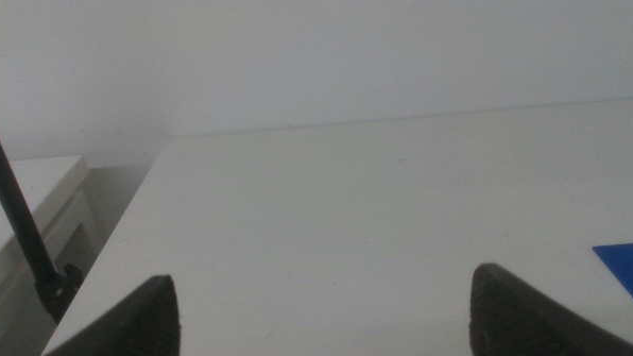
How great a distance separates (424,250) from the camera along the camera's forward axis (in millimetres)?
393

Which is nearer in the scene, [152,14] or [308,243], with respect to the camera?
[308,243]

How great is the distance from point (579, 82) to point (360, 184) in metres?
0.331

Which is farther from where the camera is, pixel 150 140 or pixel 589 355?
pixel 150 140

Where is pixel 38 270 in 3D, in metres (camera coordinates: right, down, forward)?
(-0.255, 0.085, 0.441)

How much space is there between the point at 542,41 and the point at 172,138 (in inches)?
18.91

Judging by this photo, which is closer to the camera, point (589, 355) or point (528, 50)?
point (589, 355)

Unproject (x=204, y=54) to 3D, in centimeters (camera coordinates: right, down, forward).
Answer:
(-13.7, -15.0, 58.8)

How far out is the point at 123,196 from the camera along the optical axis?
2.218 feet

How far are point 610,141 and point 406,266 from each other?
31.2cm

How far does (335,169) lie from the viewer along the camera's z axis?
533 mm

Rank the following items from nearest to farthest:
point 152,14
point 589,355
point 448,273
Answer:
point 589,355 → point 448,273 → point 152,14

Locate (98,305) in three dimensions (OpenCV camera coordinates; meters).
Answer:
(-0.168, 0.098, 0.370)

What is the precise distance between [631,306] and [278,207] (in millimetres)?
293

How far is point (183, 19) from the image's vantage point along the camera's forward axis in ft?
1.867

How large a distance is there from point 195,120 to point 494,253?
0.408m

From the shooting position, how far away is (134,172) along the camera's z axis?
66.0 centimetres

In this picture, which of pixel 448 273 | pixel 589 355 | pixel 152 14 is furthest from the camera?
pixel 152 14

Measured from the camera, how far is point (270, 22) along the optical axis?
571 mm

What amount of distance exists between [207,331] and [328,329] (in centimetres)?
8.5

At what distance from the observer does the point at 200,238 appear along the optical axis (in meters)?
0.436

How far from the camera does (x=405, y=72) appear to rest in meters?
0.601

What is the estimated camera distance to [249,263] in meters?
0.399
